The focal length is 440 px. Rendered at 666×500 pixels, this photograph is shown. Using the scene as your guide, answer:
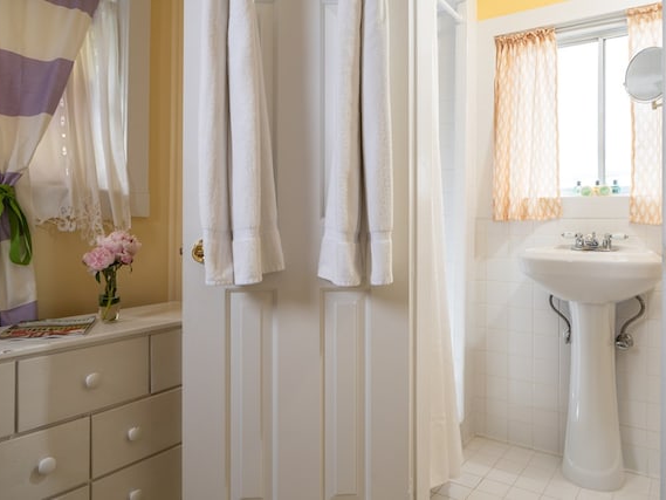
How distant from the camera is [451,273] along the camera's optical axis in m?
2.25

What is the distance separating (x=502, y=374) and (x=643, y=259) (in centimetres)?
96

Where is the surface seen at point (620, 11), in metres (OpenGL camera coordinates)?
(1.30, 1.08, -1.98)

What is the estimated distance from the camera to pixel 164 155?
2031 millimetres

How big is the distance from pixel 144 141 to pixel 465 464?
208 centimetres

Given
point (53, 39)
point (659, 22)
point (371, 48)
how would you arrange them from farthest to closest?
1. point (659, 22)
2. point (53, 39)
3. point (371, 48)

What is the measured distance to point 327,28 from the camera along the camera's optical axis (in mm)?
1144

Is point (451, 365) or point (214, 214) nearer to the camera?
point (214, 214)

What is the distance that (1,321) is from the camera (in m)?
1.43

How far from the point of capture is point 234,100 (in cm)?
109

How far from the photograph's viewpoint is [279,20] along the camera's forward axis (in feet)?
3.79

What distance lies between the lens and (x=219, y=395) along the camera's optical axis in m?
1.18

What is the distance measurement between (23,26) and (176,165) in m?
0.75

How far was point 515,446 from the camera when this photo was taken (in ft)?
7.41

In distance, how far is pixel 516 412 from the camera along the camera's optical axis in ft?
7.43

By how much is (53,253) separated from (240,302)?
35.5 inches

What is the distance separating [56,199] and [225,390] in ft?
3.18

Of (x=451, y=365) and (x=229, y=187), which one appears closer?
(x=229, y=187)

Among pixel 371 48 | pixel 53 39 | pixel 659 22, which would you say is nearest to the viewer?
pixel 371 48

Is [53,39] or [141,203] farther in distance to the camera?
[141,203]

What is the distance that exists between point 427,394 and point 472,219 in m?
1.22

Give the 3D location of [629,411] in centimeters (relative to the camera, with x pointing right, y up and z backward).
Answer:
(135, -73, -199)

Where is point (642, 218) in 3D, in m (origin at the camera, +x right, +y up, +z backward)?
(1.35, 0.14, -1.91)
